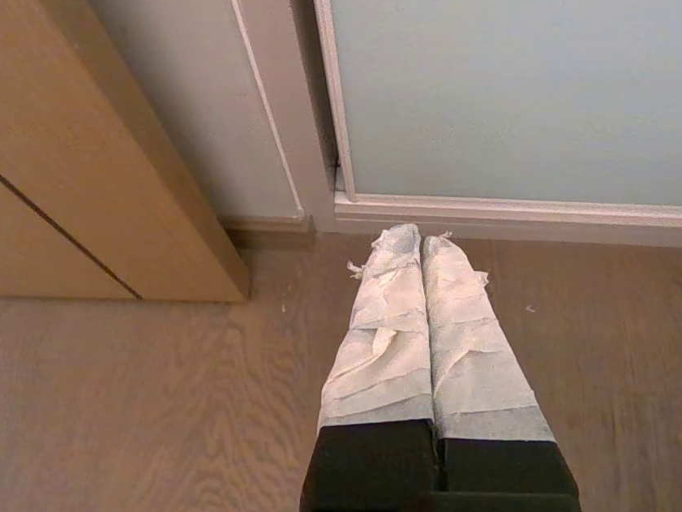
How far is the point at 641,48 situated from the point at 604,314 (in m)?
0.38

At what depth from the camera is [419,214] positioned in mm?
768

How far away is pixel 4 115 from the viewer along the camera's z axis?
43.1cm

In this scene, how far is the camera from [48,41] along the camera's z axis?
359mm

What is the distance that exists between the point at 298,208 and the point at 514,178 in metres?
0.30

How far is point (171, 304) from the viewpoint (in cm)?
79.1

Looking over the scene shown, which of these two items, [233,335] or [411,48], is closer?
[411,48]

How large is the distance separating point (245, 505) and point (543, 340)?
45.3 cm

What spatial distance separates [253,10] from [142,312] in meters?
0.49

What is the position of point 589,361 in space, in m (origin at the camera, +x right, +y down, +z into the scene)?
(0.340, 0.145, 0.702)

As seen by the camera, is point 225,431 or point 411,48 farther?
point 225,431

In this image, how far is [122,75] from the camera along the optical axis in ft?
1.39

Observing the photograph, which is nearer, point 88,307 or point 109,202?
point 109,202

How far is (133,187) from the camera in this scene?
506 millimetres

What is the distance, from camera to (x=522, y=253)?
30.85 inches

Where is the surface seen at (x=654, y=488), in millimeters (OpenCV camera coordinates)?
(388, 289, 625)

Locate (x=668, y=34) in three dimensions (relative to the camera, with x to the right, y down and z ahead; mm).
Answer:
(299, -202, 468)

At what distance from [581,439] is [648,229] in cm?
31.7

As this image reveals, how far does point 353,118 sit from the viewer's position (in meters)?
0.61

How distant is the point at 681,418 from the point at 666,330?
0.12 m

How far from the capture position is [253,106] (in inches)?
22.67
